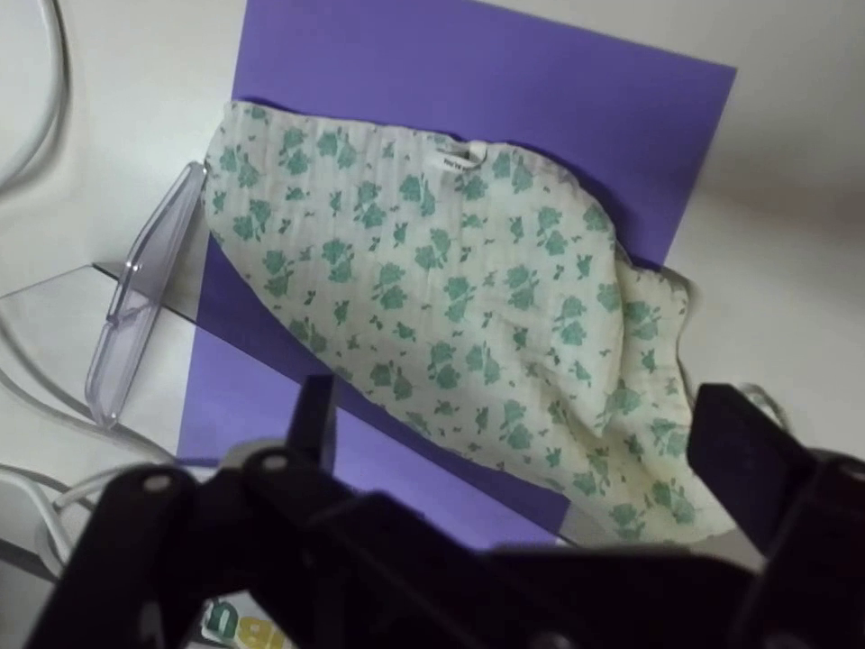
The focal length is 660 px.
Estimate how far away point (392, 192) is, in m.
0.375
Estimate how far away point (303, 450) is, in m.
0.123
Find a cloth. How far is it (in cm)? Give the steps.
Location: (419, 244)
Edge pixels: (420, 434), (557, 165)
Span in the image = √((557 − 420)² + (434 − 165)²) = 302 px
True span ≈ 17.0 cm
Distance = focal length × true span / span in the image = 660 × 17.0 / 302 = 37.2 cm
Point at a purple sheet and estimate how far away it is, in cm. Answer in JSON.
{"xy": [463, 68], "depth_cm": 35.4}
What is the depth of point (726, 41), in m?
0.329
